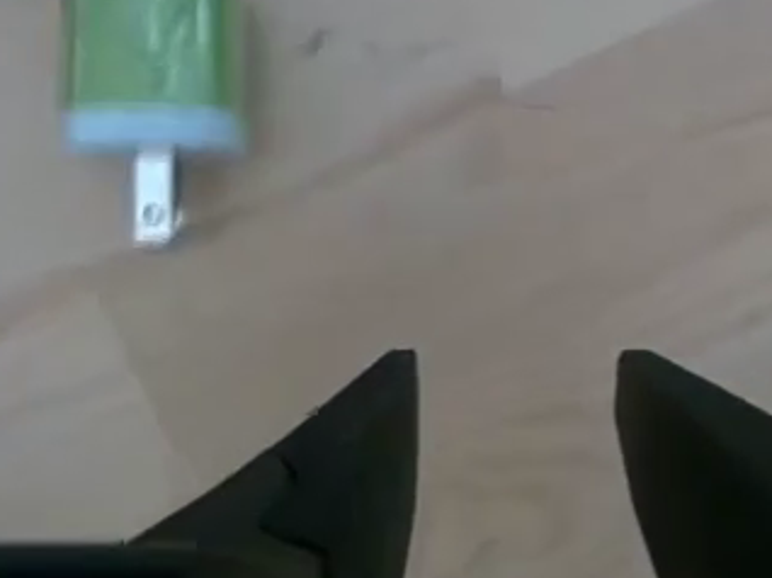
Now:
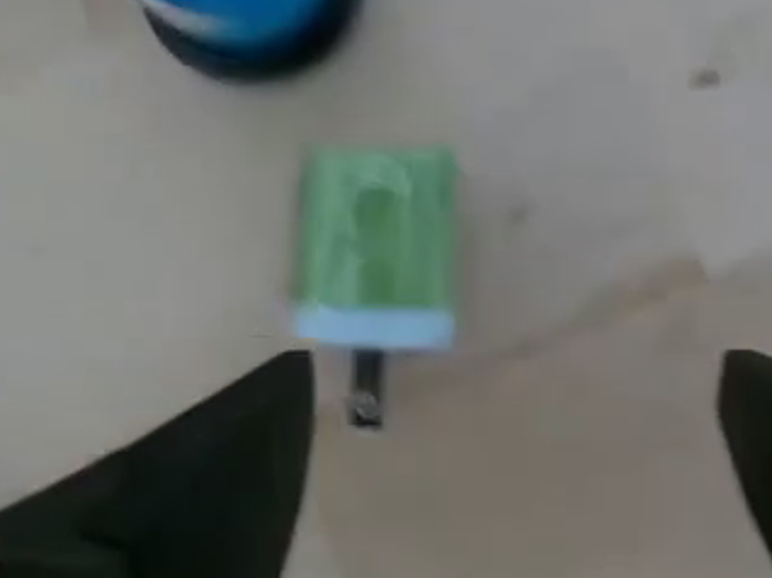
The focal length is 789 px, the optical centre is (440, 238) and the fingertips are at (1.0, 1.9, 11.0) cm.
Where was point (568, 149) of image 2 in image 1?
out of view
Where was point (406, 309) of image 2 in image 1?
[188, 108]
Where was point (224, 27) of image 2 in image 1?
out of view
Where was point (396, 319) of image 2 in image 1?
[178, 117]
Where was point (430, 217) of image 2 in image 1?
[207, 11]
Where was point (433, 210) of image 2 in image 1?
[209, 4]
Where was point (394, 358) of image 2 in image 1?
[186, 170]
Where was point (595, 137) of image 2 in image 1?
out of view
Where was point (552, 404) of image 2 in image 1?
[360, 232]
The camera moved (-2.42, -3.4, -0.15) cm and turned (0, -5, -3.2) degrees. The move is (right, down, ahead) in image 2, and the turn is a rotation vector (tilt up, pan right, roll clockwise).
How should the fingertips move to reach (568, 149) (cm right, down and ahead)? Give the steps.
Same point in image 1: out of view, so can't triangulate
Depth by eye ≈ 15.4 cm
Right of the camera = (x - centre x) · depth / focal length = (568 - 440) · 15.4 / 789 = 2.5 cm
Down from the camera = (y - centre y) · depth / focal length = (149 - 238) · 15.4 / 789 = -1.7 cm
From the fingertips = (right, down, depth) - fingertips = (2.5, -1.7, 15.4) - (1.0, 1.9, 11.0) = (1.5, -3.6, 4.4) cm
Between the fingers? no
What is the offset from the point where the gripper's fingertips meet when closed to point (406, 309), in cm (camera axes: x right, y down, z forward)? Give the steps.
Same point in image 1: (188, 108)
Lens distortion: small
Without the rotation = (188, 108) rotated by (0, 5, 3.2) degrees = (269, 99)
Parallax in y = 99 - 309 = -210 px
Pixels from centre = 99 - 238 = -139 px
Depth = (focal length · move down - pixels from centre · move ahead) / parallax = (789 · (-3.4) - (-139) · (-0.15)) / (-210) = (-2682.6 - 20.85) / (-210) = -2703.45 / (-210) = 12.9 cm
Right of the camera = (x - centre x) · depth / focal length = (406 - 440) · 12.9 / 789 = -0.6 cm
Down from the camera = (y - centre y) · depth / focal length = (309 - 238) · 12.9 / 789 = 1.2 cm
From the fingertips = (right, down, depth) - fingertips = (-0.6, 1.2, 12.9) - (1.0, 1.9, 11.0) = (-1.6, -0.7, 1.9) cm
Between the fingers? no
